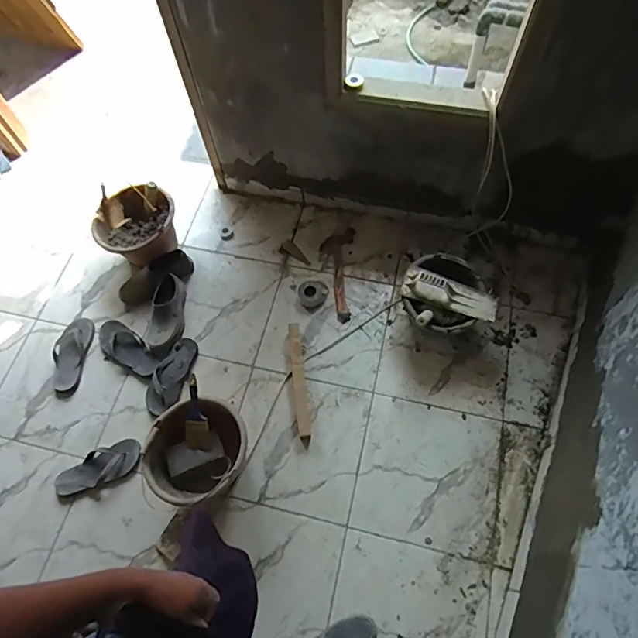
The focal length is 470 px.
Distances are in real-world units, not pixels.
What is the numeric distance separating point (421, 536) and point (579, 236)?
111.7cm

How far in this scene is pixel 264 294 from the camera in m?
1.68

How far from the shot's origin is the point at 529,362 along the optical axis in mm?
1531

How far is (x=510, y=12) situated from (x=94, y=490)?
2.21 metres

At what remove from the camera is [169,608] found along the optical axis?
0.51 metres

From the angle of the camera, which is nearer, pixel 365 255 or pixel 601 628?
pixel 601 628

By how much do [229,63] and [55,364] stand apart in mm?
1114

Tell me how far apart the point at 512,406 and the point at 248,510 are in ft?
2.84

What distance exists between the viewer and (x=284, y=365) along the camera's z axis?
5.071 feet

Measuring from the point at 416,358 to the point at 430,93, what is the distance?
804mm

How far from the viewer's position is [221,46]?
131.2 centimetres

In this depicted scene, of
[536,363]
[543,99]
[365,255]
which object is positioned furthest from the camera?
[365,255]

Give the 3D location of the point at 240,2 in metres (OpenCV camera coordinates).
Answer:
(-0.201, -0.811, 1.204)

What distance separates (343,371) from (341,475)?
32.5 centimetres

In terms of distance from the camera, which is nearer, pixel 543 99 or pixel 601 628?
pixel 601 628

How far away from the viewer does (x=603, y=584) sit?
32.03 inches

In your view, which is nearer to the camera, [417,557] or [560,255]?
[417,557]

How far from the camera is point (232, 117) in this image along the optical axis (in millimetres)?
1537

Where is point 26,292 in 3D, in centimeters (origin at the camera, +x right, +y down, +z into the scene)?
(-107.3, -9.8, 172.6)

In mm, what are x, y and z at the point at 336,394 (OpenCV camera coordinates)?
(56, 241, 1500)

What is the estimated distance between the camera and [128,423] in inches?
59.54

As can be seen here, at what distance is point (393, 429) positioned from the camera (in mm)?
1457

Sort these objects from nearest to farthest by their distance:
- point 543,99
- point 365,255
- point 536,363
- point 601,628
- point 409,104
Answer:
1. point 601,628
2. point 543,99
3. point 409,104
4. point 536,363
5. point 365,255
